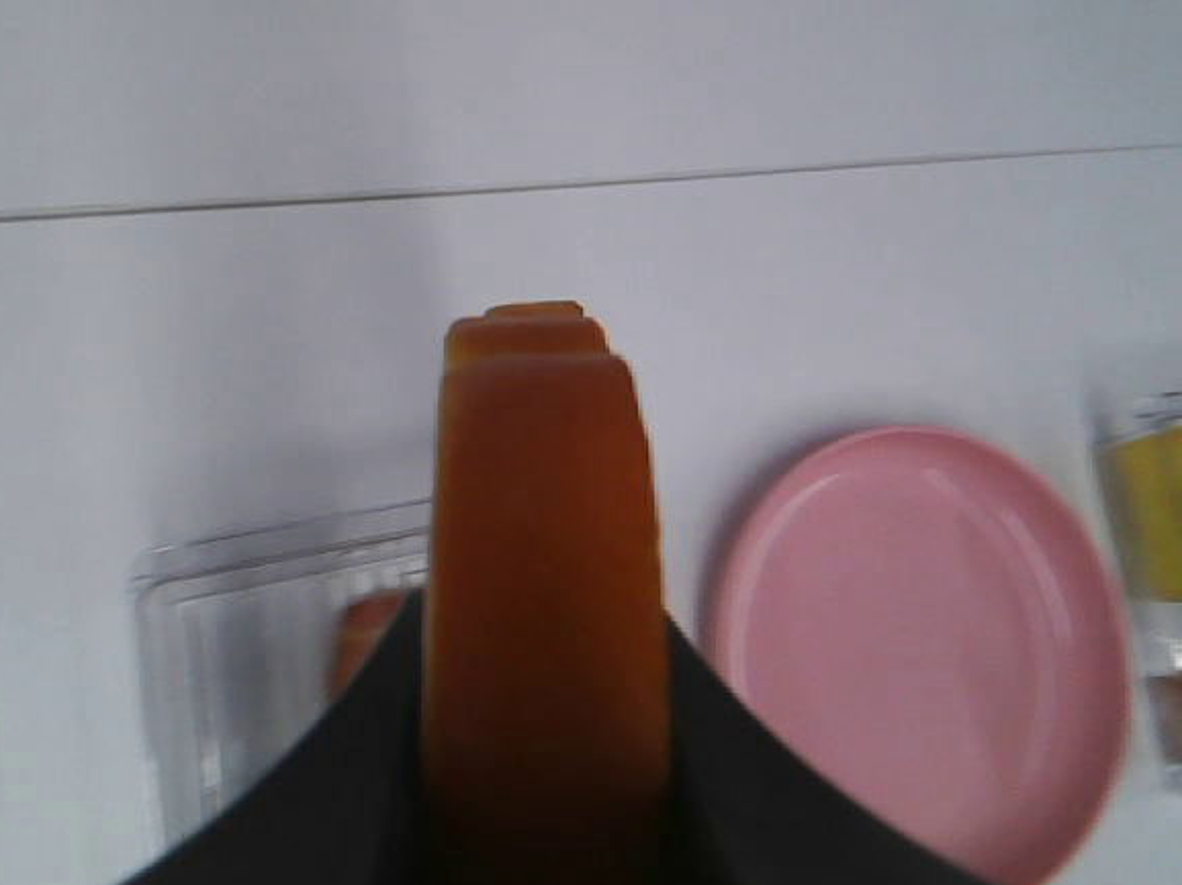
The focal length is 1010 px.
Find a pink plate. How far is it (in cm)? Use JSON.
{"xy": [917, 614], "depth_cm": 47.1}
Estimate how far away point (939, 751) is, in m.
0.459
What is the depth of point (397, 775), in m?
0.079
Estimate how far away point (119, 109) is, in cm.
42.7
